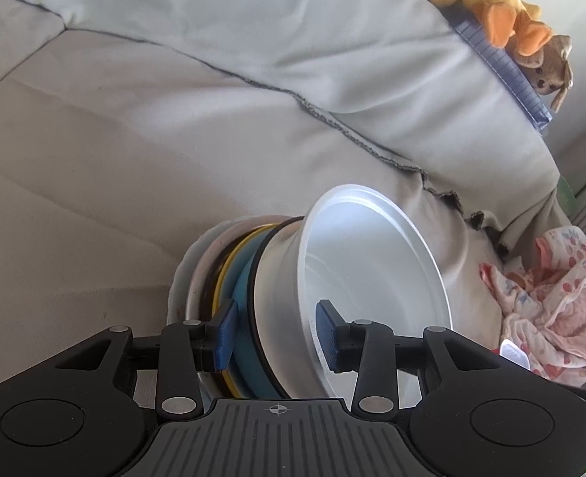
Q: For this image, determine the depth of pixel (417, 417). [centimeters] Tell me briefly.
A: Seen from the camera, pixel (417, 417) lies at a depth of 5.7cm.
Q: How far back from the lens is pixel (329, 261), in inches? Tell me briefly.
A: Measured from the camera, pixel (329, 261) is 7.6in away.
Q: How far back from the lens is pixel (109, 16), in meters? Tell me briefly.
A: The distance from the camera to pixel (109, 16) is 0.371m.
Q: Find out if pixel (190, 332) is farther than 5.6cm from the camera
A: Yes
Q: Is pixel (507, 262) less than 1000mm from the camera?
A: Yes
